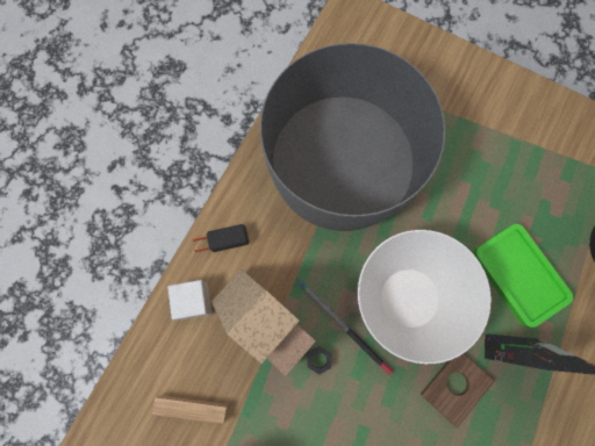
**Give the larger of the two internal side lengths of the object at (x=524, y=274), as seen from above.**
9cm

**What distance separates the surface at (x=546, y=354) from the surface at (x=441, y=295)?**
12cm

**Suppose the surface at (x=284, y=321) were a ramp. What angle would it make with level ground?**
22°

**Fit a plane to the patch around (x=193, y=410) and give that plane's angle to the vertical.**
90°

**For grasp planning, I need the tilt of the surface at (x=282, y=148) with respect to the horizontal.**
1°

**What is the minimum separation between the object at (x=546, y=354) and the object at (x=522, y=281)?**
1cm

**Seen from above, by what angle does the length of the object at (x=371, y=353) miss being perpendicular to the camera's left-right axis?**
44°

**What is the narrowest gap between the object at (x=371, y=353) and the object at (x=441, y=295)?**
3cm

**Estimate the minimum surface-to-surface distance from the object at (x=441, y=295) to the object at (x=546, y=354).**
3cm

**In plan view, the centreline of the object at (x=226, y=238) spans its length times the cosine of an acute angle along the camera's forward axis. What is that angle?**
78°

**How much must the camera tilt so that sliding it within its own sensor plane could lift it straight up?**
78°

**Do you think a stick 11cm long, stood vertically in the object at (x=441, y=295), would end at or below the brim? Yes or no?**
No

